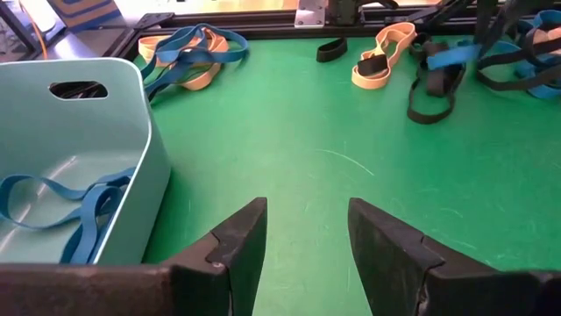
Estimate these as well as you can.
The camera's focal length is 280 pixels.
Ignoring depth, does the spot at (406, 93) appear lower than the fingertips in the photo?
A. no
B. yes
A.

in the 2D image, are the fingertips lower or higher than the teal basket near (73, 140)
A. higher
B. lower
B.

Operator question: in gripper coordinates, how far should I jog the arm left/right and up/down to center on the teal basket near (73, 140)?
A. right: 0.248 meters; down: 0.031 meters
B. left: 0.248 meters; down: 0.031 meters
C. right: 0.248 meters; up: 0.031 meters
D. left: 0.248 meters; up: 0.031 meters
B.

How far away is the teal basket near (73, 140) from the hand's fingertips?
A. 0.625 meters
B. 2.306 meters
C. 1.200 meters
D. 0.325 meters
D.

